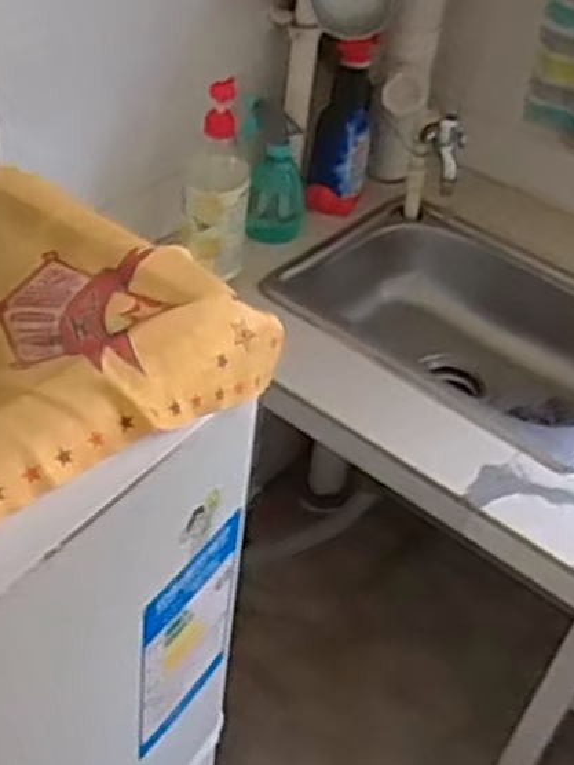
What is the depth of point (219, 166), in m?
1.135
